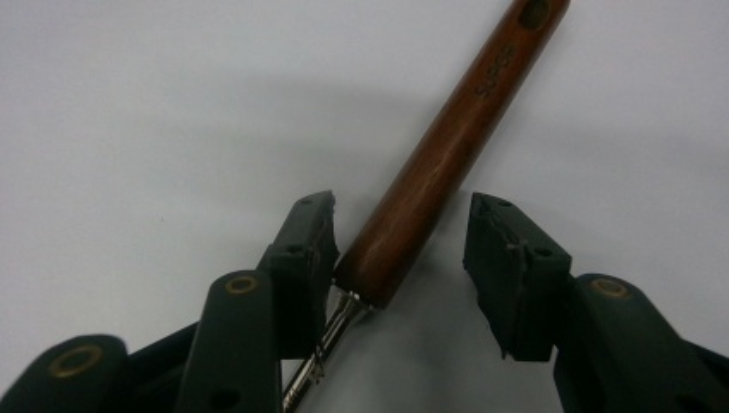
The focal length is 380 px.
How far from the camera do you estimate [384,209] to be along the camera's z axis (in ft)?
0.341

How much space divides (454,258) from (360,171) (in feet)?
0.135

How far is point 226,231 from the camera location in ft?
0.389

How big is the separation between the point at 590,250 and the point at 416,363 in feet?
0.208

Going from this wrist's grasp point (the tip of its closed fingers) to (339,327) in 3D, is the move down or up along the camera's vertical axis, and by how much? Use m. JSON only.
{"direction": "down", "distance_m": 0.021}

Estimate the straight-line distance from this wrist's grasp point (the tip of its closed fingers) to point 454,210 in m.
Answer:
0.022

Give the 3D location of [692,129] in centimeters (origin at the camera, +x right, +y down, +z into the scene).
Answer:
(11.2, -2.6, 12.6)

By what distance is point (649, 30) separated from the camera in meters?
0.139

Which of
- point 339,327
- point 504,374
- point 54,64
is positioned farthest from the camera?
point 54,64

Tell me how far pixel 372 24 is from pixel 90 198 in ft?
0.383

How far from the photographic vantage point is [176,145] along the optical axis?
12.8 centimetres

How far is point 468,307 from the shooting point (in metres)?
0.111

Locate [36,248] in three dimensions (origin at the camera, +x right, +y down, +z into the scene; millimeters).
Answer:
(-104, 14, 118)

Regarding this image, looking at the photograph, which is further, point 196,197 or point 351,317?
point 196,197

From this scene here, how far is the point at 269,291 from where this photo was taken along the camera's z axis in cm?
6.5

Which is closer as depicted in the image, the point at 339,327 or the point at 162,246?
the point at 339,327

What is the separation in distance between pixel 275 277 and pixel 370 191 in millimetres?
57

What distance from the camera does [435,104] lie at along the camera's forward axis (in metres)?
0.131

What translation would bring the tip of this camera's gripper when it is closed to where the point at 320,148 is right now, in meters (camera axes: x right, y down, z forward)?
(-0.023, -0.026, 0.014)

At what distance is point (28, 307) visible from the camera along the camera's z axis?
0.369 feet

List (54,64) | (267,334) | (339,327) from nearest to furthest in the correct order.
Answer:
(267,334) < (339,327) < (54,64)

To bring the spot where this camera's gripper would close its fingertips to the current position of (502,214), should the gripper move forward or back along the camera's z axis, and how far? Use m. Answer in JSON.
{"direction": "back", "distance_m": 0.030}

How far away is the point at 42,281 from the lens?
11.5cm

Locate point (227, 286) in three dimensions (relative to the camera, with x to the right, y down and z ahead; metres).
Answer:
(-0.024, 0.014, 0.066)

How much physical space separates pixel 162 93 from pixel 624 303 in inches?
5.86

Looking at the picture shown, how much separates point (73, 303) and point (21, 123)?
2.80 inches

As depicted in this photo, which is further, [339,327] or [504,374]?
[504,374]
